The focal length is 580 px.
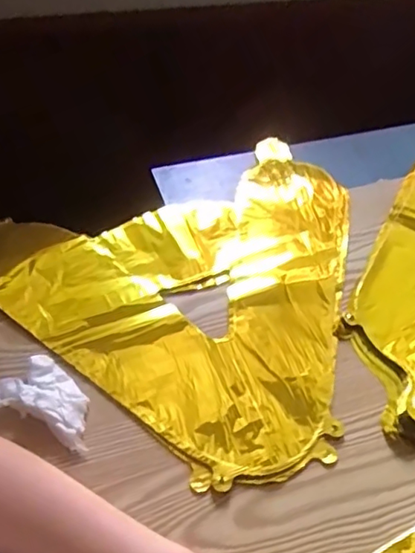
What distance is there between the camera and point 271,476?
1.483 ft

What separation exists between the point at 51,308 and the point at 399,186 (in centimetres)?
41.6

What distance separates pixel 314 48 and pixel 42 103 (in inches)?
20.20

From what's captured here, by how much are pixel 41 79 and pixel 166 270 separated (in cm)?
61.1

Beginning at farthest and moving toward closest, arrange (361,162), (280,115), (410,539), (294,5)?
(280,115) > (294,5) > (361,162) > (410,539)

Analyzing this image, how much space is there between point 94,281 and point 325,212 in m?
0.260

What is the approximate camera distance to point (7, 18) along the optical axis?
0.895m

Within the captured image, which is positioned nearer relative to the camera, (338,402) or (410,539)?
(410,539)

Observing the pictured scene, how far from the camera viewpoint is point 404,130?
786mm

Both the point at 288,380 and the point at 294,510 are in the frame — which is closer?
the point at 294,510

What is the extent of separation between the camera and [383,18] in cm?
107.6

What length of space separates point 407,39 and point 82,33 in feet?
1.920

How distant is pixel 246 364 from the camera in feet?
1.683

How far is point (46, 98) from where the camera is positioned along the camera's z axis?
1.048 meters

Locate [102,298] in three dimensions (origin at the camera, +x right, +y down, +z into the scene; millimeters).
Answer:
(-98, 21, 537)

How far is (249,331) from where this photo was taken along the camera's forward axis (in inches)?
20.93

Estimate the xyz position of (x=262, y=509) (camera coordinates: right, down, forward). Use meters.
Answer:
(0.043, 0.180, 0.438)

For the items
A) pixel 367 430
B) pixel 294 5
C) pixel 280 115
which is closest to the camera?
pixel 367 430

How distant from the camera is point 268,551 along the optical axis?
42.0cm

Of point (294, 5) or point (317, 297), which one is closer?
point (317, 297)

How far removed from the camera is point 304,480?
0.454 metres

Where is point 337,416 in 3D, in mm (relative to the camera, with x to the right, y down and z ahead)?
(111, 120, 491)

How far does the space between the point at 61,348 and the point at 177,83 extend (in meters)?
0.748
